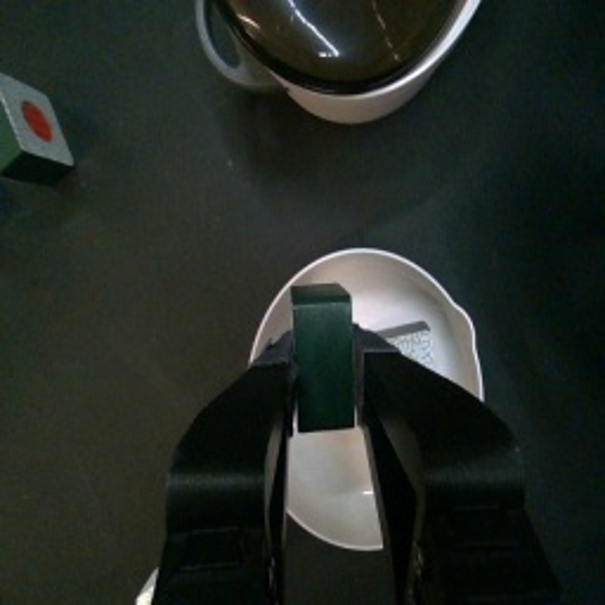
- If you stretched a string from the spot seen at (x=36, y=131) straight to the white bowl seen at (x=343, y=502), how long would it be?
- roughly 9.3 in
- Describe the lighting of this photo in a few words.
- Dim, with some bright reflections
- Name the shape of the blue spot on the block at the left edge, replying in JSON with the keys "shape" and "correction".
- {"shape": "round", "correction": "The spot is red, not blue."}
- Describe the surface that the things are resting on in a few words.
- A dark, plain, flat surface
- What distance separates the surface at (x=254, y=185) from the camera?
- roughly 8.6 in
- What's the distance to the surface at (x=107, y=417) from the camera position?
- roughly 9.3 in
